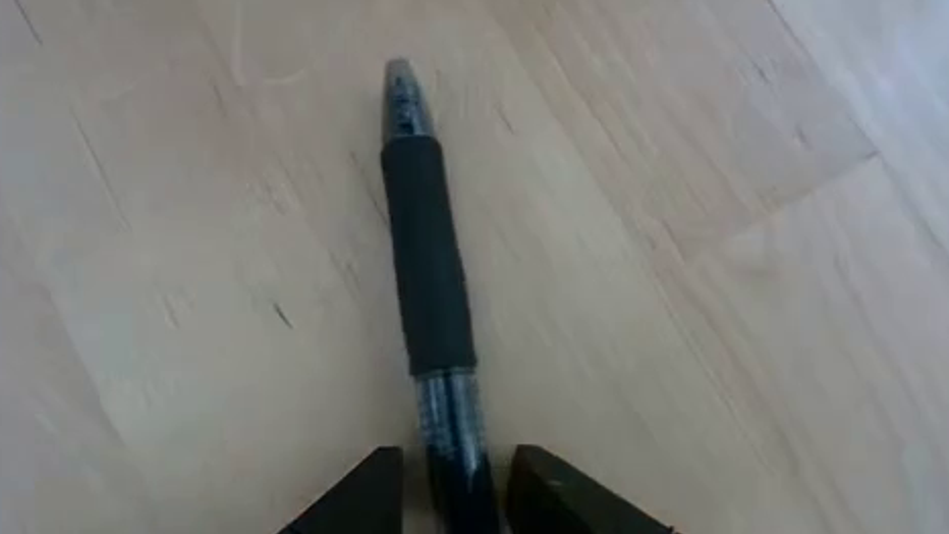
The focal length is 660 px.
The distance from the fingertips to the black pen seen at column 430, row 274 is 3.7 cm.
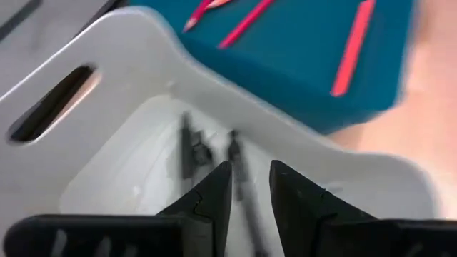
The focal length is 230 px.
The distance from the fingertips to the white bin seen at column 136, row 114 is 12.3 cm.
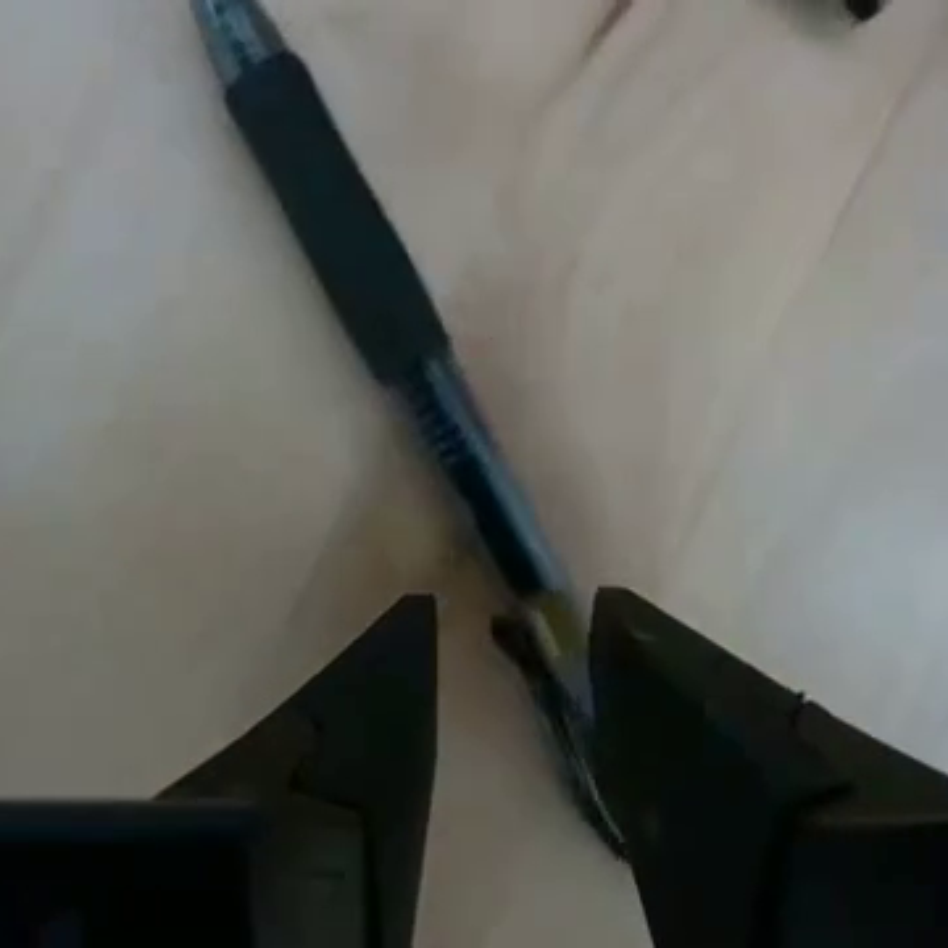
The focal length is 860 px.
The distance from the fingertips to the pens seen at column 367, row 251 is 5.0 cm.
